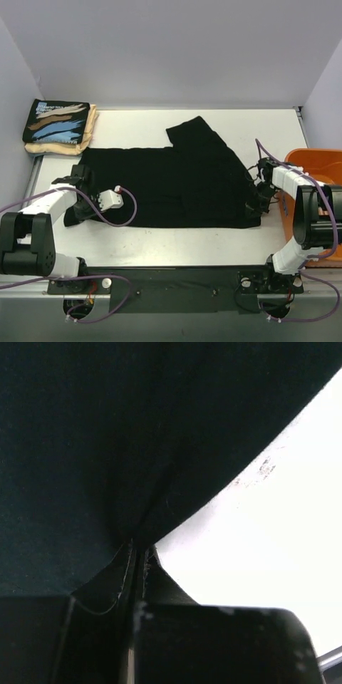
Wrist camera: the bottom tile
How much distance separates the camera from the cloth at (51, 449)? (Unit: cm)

approximately 11.1 centimeters

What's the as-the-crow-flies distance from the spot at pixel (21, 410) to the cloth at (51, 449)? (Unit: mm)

approximately 18 millimeters

